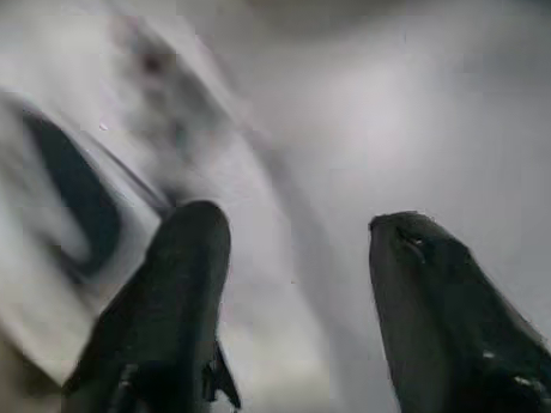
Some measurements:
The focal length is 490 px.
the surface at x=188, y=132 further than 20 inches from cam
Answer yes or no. no
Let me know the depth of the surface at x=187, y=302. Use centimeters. 6.7 centimeters.
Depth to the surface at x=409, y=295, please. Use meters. I'd estimate 0.077 meters.
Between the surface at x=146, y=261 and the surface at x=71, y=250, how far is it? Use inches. About 6.1 inches.
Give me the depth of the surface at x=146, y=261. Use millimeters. Around 76 millimeters.
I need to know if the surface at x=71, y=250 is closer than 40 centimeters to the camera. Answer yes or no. yes
